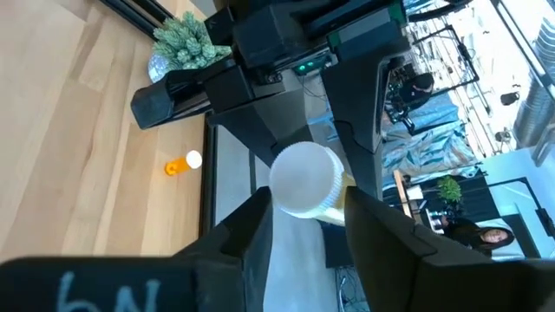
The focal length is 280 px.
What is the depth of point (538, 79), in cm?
301.4
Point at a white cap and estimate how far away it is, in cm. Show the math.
Position in the image: (307, 165)
Edges: (301, 217), (309, 142)
Span in pixels = √((309 − 301)² + (217 − 142)²) = 75 px
Physical span ≈ 2.8 cm
Depth = focal length × physical span / span in pixels = 280 × 2.8 / 75 = 10.5 cm
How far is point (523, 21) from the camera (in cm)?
306.8
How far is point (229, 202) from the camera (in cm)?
170.1
